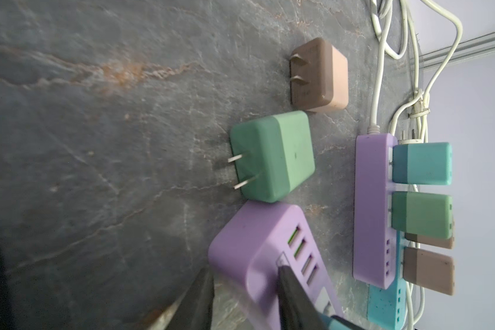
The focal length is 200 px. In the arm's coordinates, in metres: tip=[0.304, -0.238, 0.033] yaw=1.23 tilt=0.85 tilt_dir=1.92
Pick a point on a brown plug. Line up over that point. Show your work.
Brown plug: pixel (318, 64)
Spot straight below the gripper: (239, 281)
Error right in the picture ≈ 0.065 m
Error up in the picture ≈ 0.117 m
Picture right, in the arm's axes = (cos(yaw), sin(yaw)) = (cos(1.23), sin(1.23)) = (0.334, 0.942)
Picture up, in the arm's axes = (-sin(yaw), cos(yaw)) = (-0.942, 0.334)
Move = error right · picture right + error up · picture up = 0.065 · (0.334, 0.942) + 0.117 · (-0.942, 0.334) = (-0.089, 0.100) m
New position = tip + move = (0.304, -0.238) + (-0.089, 0.100) = (0.215, -0.138) m
Length of the move = √((-0.089)² + 0.100²) = 0.134 m
Lined up before the move (within 0.02 m)? 0.134 ≥ 0.02, so no
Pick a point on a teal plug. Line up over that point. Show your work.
Teal plug: pixel (420, 161)
Spot straight below the gripper: (239, 281)
Error right in the picture ≈ 0.216 m
Error up in the picture ≈ 0.059 m
Picture right, in the arm's axes = (cos(yaw), sin(yaw)) = (cos(1.23), sin(1.23)) = (0.334, 0.942)
Picture up, in the arm's axes = (-sin(yaw), cos(yaw)) = (-0.942, 0.334)
Move = error right · picture right + error up · picture up = 0.216 · (0.334, 0.942) + 0.059 · (-0.942, 0.334) = (0.017, 0.223) m
New position = tip + move = (0.304, -0.238) + (0.017, 0.223) = (0.321, -0.015) m
Length of the move = √(0.017² + 0.223²) = 0.224 m
Lined up before the move (within 0.02 m)? 0.224 ≥ 0.02, so no
